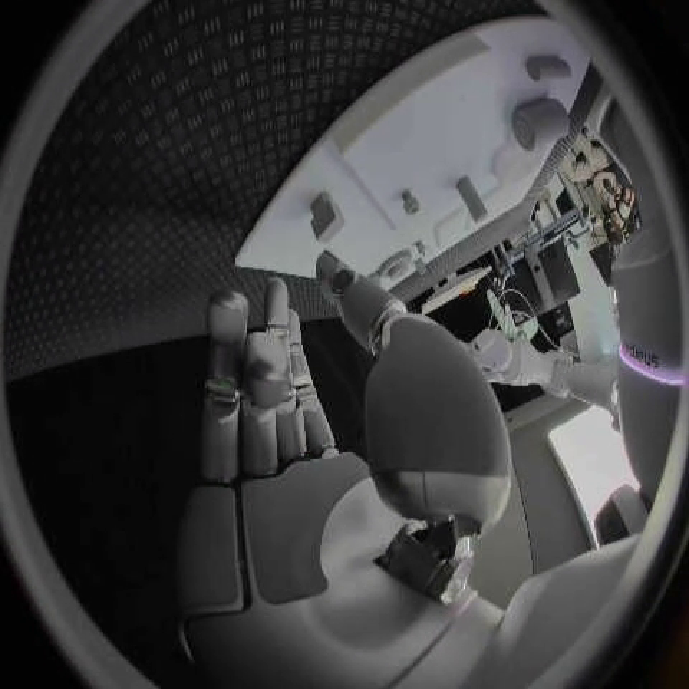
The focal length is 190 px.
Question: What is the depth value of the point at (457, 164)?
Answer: 4.9 inches

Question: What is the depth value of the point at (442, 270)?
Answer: 22.8 inches

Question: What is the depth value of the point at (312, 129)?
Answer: 3.4 inches

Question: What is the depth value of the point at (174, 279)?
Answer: 4.9 inches

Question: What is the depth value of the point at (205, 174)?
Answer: 3.0 inches

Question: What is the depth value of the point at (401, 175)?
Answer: 4.8 inches

